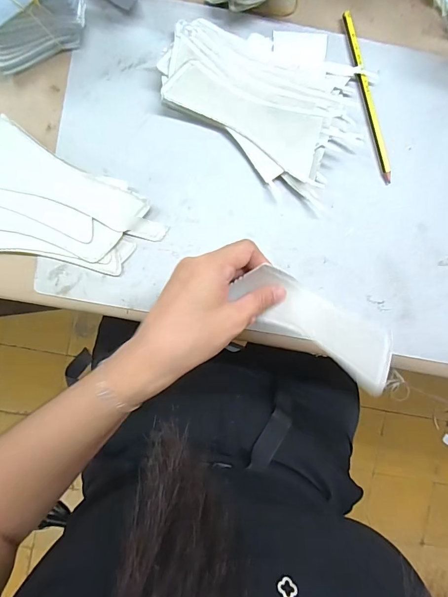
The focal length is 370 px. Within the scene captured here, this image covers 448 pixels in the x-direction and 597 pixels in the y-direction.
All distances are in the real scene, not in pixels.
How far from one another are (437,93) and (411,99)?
0.028m

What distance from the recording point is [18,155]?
0.346 meters

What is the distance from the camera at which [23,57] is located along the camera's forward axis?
0.340 m

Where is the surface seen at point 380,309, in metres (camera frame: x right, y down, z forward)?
(0.158, 0.011, 0.376)

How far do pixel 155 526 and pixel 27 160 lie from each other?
1.073 ft

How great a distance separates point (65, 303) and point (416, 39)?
43.4 centimetres

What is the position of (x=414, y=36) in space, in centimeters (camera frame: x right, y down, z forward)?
(18.8, -25.9, 36.8)

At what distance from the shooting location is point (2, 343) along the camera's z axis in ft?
3.677

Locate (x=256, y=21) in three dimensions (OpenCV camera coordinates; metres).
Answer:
(0.032, -0.271, 0.364)

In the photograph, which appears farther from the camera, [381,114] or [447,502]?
[447,502]

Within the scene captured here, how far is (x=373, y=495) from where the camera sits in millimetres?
1141

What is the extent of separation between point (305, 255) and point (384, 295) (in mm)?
89

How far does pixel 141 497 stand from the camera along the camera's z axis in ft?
0.662

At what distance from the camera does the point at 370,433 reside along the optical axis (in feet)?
3.744

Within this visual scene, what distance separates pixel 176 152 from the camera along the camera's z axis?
368mm

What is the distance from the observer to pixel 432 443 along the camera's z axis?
45.79 inches

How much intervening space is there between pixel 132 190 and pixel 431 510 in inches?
52.54

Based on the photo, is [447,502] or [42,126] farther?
[447,502]

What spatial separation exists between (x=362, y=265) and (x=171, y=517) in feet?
0.945

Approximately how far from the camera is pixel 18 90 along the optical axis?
1.183 feet
